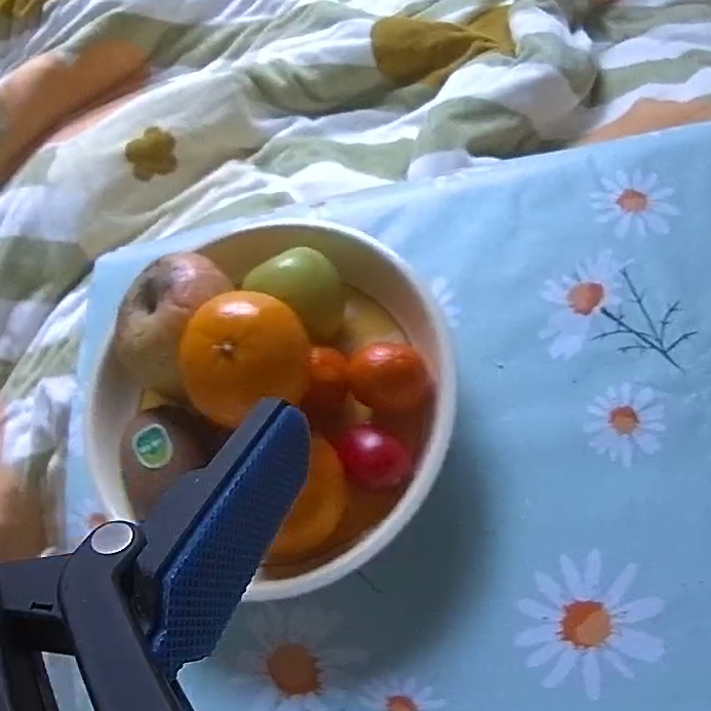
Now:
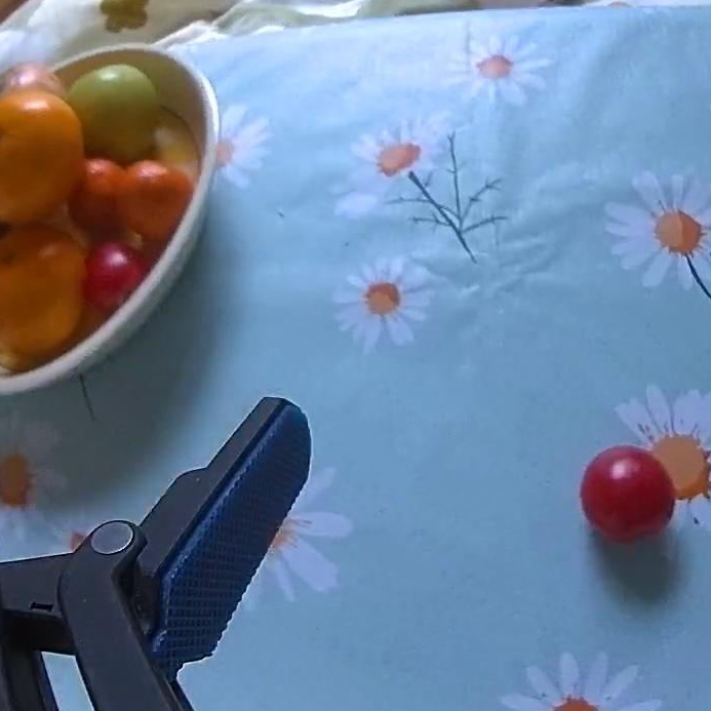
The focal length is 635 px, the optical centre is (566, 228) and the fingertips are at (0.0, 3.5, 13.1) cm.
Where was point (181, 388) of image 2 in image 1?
[466, 540]
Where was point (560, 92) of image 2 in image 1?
[694, 215]
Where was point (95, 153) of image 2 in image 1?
[312, 344]
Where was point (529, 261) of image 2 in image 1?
out of view
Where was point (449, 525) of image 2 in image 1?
out of view
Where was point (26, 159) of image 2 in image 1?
[265, 367]
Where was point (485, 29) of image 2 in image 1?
[607, 164]
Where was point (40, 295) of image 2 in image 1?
[312, 496]
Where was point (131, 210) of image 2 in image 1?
[373, 393]
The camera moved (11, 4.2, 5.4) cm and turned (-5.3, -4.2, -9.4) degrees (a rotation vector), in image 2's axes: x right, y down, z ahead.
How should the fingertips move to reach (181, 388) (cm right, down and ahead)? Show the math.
Match in image 1: (466, 540)
Lens distortion: too large to triangulate
Estimated depth ≈ 21.8 cm
Right of the camera ≈ -15.8 cm
Down from the camera ≈ 6.6 cm
Offset = (right, down, depth) − fingertips = (-15.8, 6.6, 21.8) − (0.0, 3.5, 13.1) = (-15.8, 3.1, 8.7) cm
If I closed now, would that point be between the fingertips? no
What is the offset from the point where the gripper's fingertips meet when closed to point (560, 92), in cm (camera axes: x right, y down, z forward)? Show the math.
Match in image 1: (694, 215)
Lens distortion: small
Without the rotation = (694, 215) rotated by (5.3, 4.2, 9.4) degrees = (749, 181)
Disparity in x = 749 − 560 = 189 px
Pixels from centre = 749 − 566 = 183 px
Depth = (focal length × move right − pixels from centre × move ahead) ÷ disparity = (635 × 11 − 183 × 5.4) ÷ 189 = (6985 − 988.2) ÷ 189 = 5996.8 ÷ 189 = 31.7 cm
Right of the camera = (x − centre x) × depth ÷ focal length = (560 − 566) × 31.7 ÷ 635 = -0.3 cm
Down from the camera = (y − centre y) × depth ÷ focal length = (92 − 228) × 31.7 ÷ 635 = -6.8 cm
Offset = (right, down, depth) − fingertips = (-0.3, -6.8, 31.7) − (0.0, 3.5, 13.1) = (-0.3, -10.3, 18.6) cm
If I closed now, would that point be between the fingertips? no
